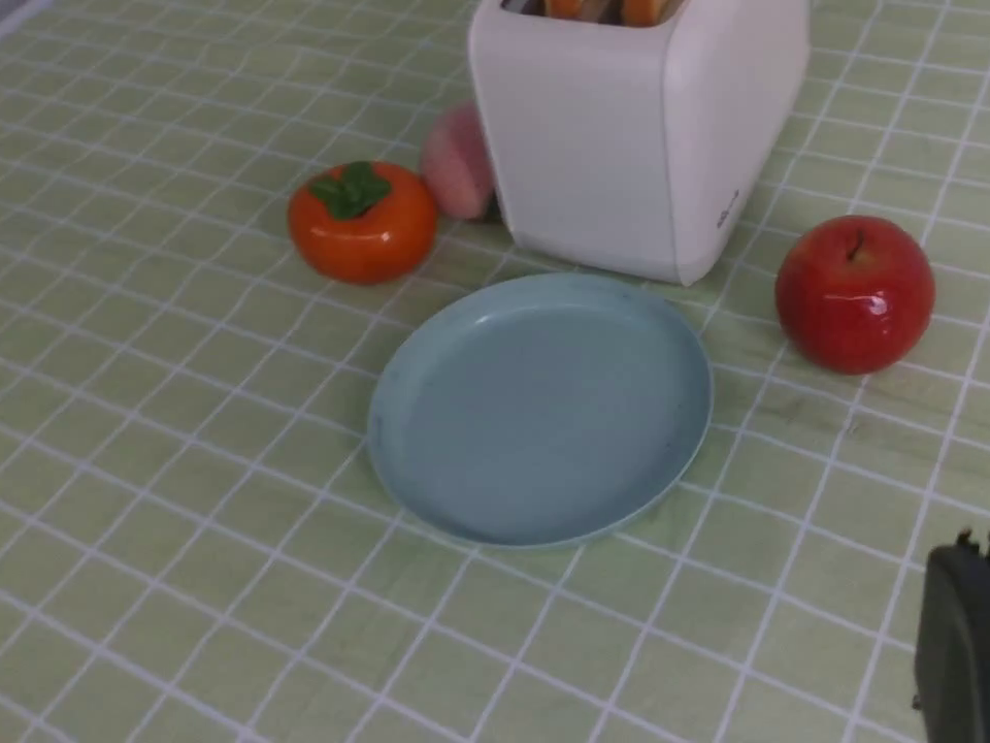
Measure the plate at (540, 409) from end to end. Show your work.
Real span ≈ 18.7 cm
Opposite edges: (370, 410), (711, 410)
Span in the image = 711 - 370 = 341 px
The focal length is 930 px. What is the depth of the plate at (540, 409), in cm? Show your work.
Distance from the camera = focal length × real span / span in the image = 930 × 18.7 / 341 = 51.0 cm
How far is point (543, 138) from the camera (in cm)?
49.2
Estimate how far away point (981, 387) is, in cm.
49.8
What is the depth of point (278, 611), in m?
0.464
